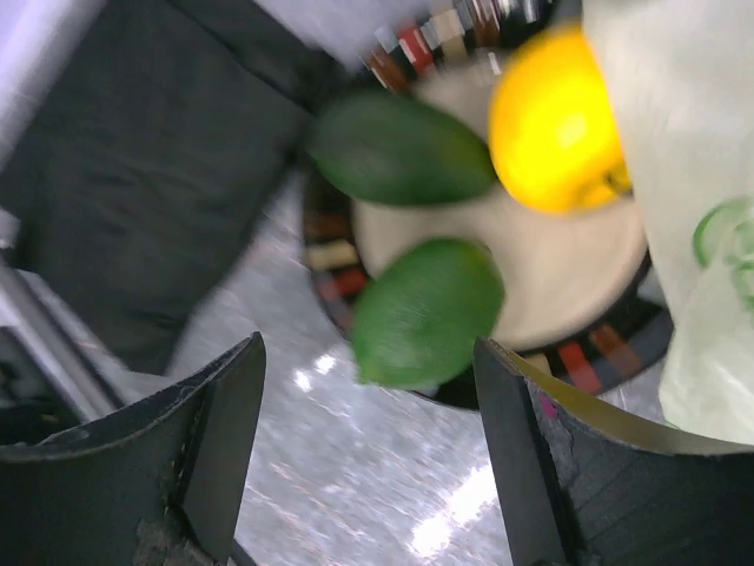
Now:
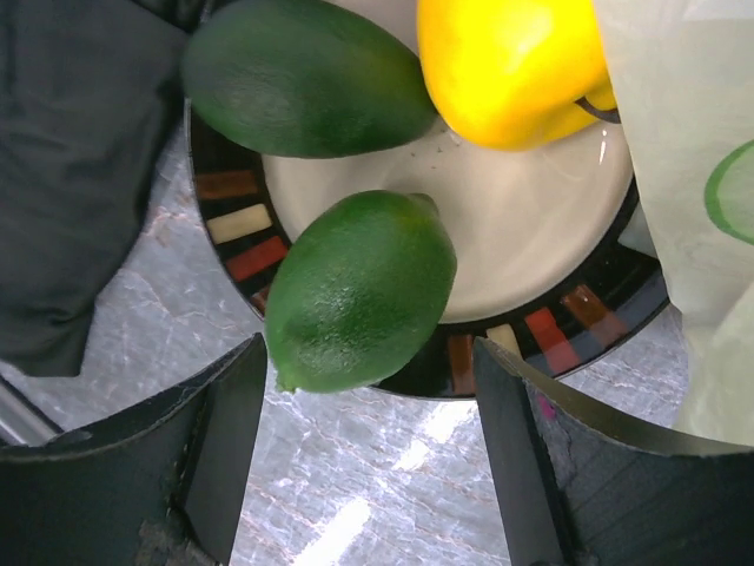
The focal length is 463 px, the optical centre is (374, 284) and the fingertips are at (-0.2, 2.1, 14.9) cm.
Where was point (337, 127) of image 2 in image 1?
[424, 187]
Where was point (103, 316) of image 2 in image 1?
[196, 326]
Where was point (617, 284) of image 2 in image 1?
[635, 327]
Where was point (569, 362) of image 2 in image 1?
[594, 386]
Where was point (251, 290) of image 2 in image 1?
[334, 310]
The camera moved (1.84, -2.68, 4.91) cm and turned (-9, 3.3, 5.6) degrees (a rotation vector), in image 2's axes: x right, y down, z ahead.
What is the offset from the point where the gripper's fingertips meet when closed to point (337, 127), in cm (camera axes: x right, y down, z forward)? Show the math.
In image 1: (424, 187)
Lens distortion: small
With the camera's turn undone = (424, 187) rotated by (9, -3.3, -5.6) degrees = (385, 105)
Shift in x = 385 - 337 = 48 px
Pixels from centre = 385 - 374 = 11 px
Depth = (focal length * move right - pixels from centre * move ahead) / shift = (463 * 1.84 - 11 * 4.91) / 48 = (851.92 - 54.01) / 48 = 797.91 / 48 = 16.6 cm
Right of the camera = (x - centre x) * depth / focal length = (337 - 374) * 16.6 / 463 = -1.3 cm
Down from the camera = (y - centre y) * depth / focal length = (127 - 284) * 16.6 / 463 = -5.6 cm
Offset = (right, down, depth) - fingertips = (-1.3, -5.6, 16.6) - (-0.2, 2.1, 14.9) = (-1.1, -7.7, 1.7) cm
Would the fingertips close on that exact spot? no
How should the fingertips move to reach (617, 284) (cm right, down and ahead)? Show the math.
In image 1: (635, 327)
Lens distortion: small
With the camera's turn undone = (635, 327) rotated by (9, -3.3, -5.6) degrees = (601, 230)
Shift in y = 230 - 284 = -54 px
Pixels from centre = 230 - 284 = -54 px
Depth = (focal length * move down - pixels from centre * move ahead) / shift = (463 * (-2.68) - (-54) * 4.91) / (-54) = (-1240.84 - (-265.14)) / (-54) = -975.7 / (-54) = 18.1 cm
Right of the camera = (x - centre x) * depth / focal length = (617 - 374) * 18.1 / 463 = 9.5 cm
Down from the camera = (y - centre y) * depth / focal length = (284 - 284) * 18.1 / 463 = 0.0 cm
Offset = (right, down, depth) - fingertips = (9.5, 0.0, 18.1) - (-0.2, 2.1, 14.9) = (9.7, -2.1, 3.2) cm
Would the fingertips close on that exact spot? no
